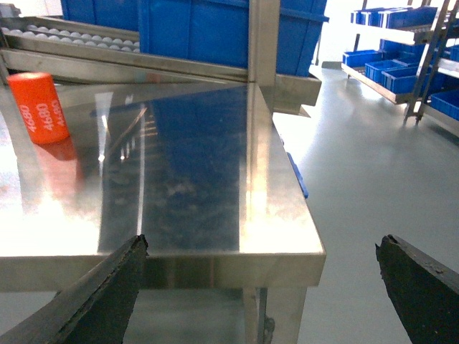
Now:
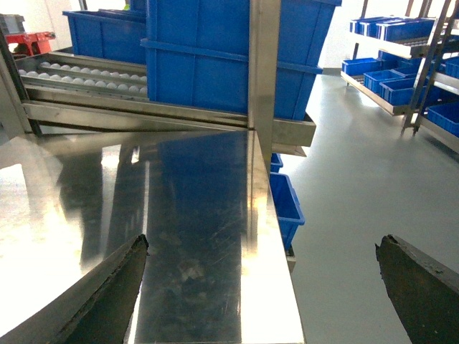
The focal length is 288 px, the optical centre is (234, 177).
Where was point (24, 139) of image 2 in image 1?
[3, 91]
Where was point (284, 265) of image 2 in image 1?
[293, 182]
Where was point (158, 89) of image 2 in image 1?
[150, 41]
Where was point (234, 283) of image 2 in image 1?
[232, 197]
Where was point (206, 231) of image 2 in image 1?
[200, 155]
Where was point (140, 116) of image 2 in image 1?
[131, 68]
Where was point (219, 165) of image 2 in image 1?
[216, 107]
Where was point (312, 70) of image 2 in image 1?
[318, 18]
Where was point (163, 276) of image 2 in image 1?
[146, 191]
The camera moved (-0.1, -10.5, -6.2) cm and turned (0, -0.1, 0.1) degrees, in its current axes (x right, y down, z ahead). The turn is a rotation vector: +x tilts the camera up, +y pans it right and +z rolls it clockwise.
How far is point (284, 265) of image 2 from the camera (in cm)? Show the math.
Same point in image 1: (293, 182)
Lens distortion: small
With the camera's turn undone = (293, 182) rotated by (0, 0.1, -0.1) degrees = (294, 182)
Parallax in y = 182 - 265 = -83 px
Pixels from centre = 182 - 177 = 5 px
Depth = (focal length · move down - pixels from centre · move ahead) / parallax = (288 · (-10.5) - 5 · (-6.2)) / (-83) = (-3024 - (-31)) / (-83) = -2993 / (-83) = 36.1 cm
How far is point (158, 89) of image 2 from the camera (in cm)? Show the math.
Same point in image 1: (150, 41)
Lens distortion: small
With the camera's turn undone = (150, 41) rotated by (0, 0.1, -0.1) degrees = (150, 41)
Parallax in y = 41 - 89 = -48 px
Pixels from centre = 41 - 177 = -136 px
Depth = (focal length · move down - pixels from centre · move ahead) / parallax = (288 · (-10.5) - (-136) · (-6.2)) / (-48) = (-3024 - 843.2) / (-48) = -3867.2 / (-48) = 80.6 cm
